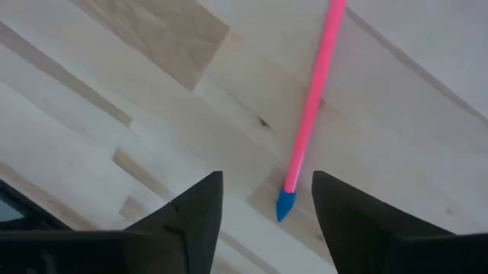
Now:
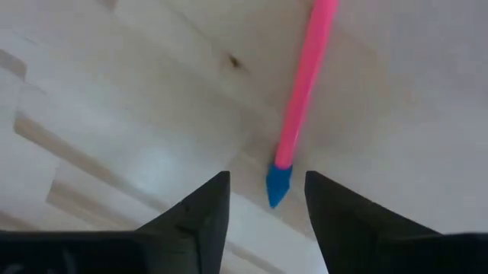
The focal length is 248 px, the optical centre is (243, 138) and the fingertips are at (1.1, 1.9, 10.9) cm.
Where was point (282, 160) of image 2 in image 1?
[288, 186]
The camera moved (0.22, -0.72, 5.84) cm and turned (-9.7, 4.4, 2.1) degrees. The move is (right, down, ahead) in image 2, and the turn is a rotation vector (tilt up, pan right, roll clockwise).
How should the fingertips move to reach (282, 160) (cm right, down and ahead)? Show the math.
In image 1: (288, 186)
Lens distortion: small
Corrected for the turn = (288, 186) rotated by (9.7, -4.4, -2.1) degrees = (269, 142)
Disparity in y = 142 - 160 = -18 px
Pixels from centre = 142 - 138 = 4 px
Depth = (focal length * move down - pixels from centre * move ahead) / disparity = (248 * (-0.72) - 4 * 5.84) / (-18) = (-178.56 - 23.36) / (-18) = -201.92 / (-18) = 11.2 cm
Right of the camera = (x - centre x) * depth / focal length = (282 - 243) * 11.2 / 248 = 1.8 cm
Down from the camera = (y - centre y) * depth / focal length = (160 - 138) * 11.2 / 248 = 1.0 cm
From the fingertips = (right, down, depth) - fingertips = (1.8, 1.0, 11.2) - (1.1, 1.9, 10.9) = (0.7, -0.9, 0.3) cm
Is that point where the fingertips would close? maybe
